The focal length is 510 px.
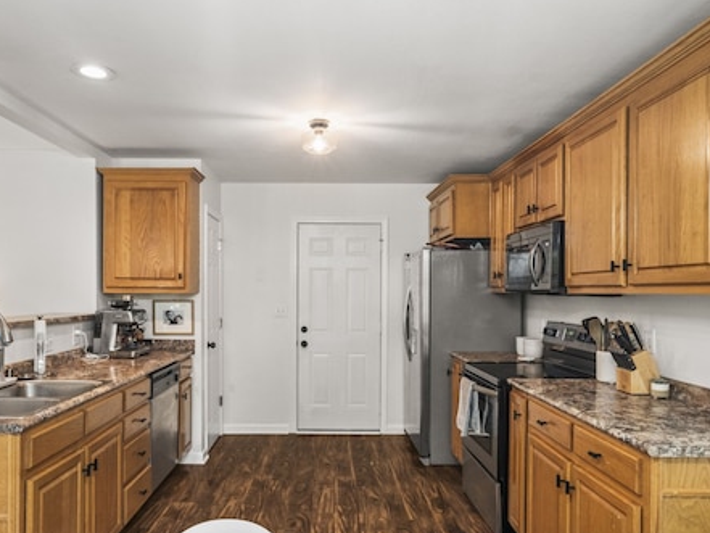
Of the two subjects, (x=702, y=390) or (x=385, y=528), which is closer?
(x=702, y=390)

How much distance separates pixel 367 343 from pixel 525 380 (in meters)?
2.29

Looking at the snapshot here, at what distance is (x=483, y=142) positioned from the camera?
3694 mm

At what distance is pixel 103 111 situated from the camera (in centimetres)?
298

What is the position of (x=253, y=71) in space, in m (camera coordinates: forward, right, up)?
(2.43, -0.48, 0.91)

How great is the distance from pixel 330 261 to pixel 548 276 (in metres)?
2.40

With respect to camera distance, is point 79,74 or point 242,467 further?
point 242,467

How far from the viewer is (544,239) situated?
3.02m

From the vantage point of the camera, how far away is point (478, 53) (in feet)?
7.58

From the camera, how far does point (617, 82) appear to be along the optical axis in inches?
96.9

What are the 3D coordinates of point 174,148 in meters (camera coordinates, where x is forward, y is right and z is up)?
(3.77, -1.34, 0.87)

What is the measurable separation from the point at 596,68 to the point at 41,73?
8.62 feet

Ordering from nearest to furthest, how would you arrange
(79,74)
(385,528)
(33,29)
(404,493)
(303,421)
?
(33,29), (79,74), (385,528), (404,493), (303,421)

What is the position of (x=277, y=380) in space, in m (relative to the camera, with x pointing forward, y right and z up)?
(4.84, -0.74, -1.09)

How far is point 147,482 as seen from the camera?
3022mm

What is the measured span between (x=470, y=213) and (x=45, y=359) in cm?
314

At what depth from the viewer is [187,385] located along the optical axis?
3.87 metres

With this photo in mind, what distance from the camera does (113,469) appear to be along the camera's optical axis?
256 cm

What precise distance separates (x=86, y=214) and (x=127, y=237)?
0.34 metres

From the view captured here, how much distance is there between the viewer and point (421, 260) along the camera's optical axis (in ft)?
13.4

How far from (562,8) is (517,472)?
215cm

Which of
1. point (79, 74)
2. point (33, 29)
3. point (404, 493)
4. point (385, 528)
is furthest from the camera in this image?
point (404, 493)

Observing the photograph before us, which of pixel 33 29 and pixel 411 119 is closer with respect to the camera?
pixel 33 29
